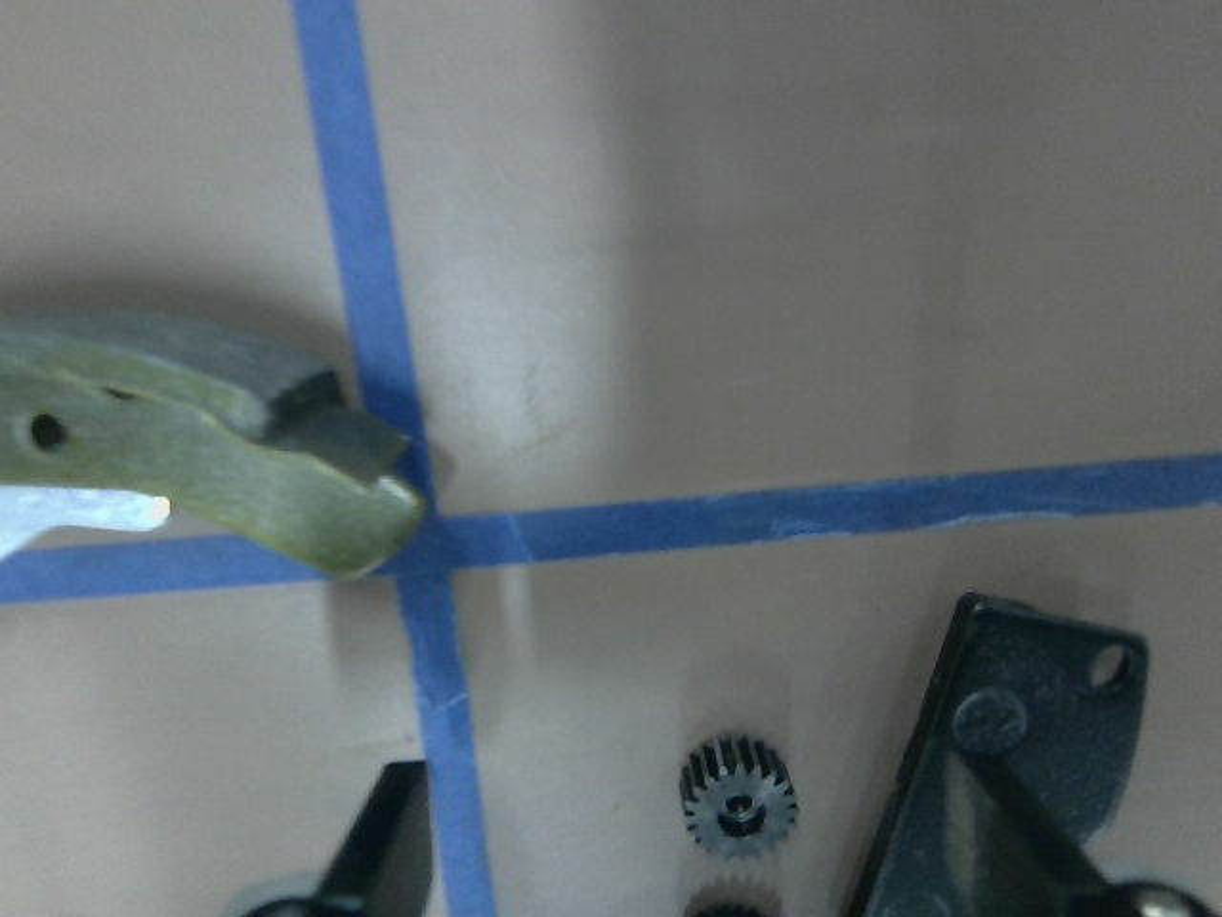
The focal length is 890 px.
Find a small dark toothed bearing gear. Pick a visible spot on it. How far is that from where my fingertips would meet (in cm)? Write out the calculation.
Where the fingertips would meet: pixel (684, 779), depth ≈ 16.0 cm
Small dark toothed bearing gear: pixel (739, 807), depth ≈ 17.2 cm
Ahead = object depth - fingertip depth = 17.2 - 16.0 = 1.2 cm
Right of the fingertips ≈ 1.2 cm
Down from the fingertips ≈ 0.9 cm
Distance = sqrt(ahead^2 + right^2 + down^2) = sqrt(1.2^2 + 1.2^2 + 0.9^2) = 1.9 cm
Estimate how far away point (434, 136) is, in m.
0.143
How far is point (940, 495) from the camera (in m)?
0.162
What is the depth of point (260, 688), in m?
0.168
